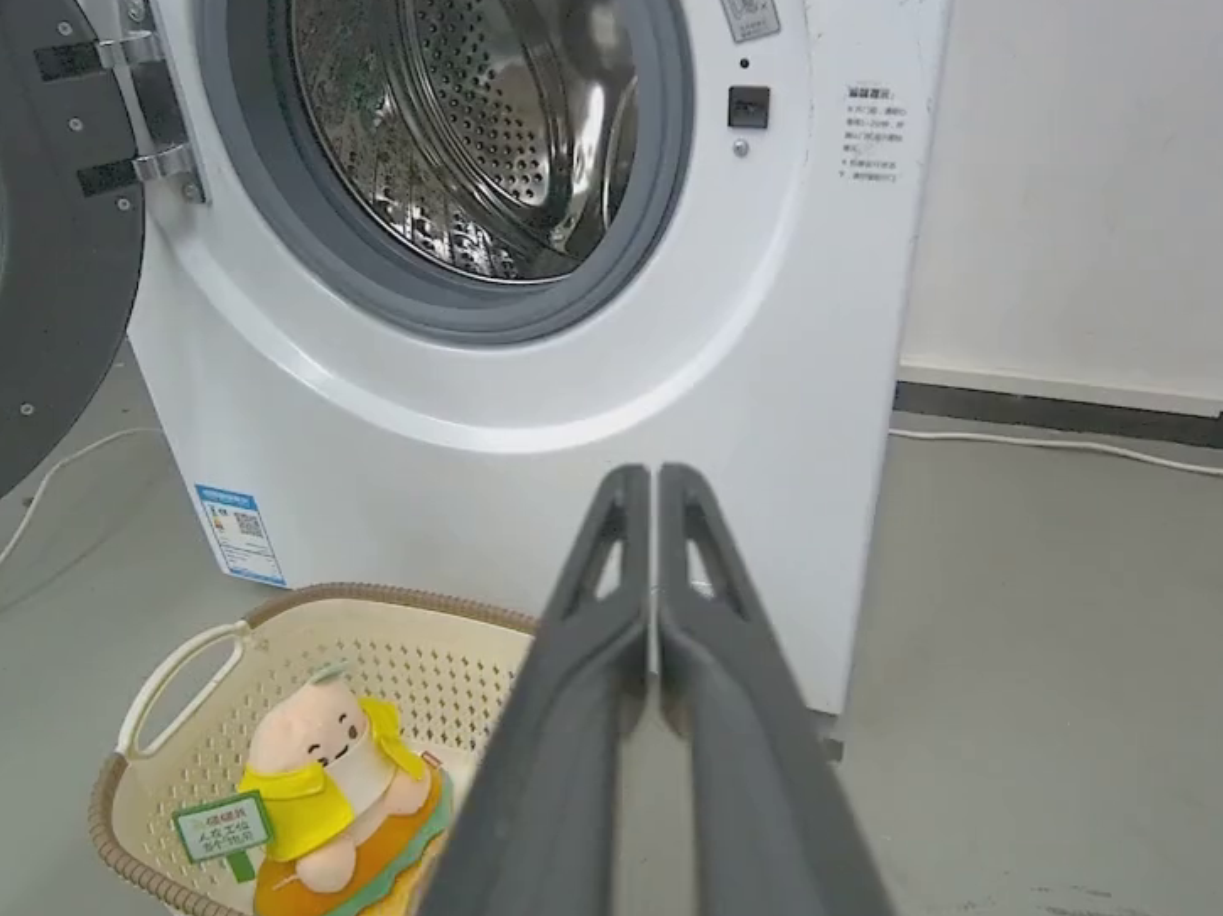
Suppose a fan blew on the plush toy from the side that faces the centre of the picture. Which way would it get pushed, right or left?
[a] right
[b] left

b

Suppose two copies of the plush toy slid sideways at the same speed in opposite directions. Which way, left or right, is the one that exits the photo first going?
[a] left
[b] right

a

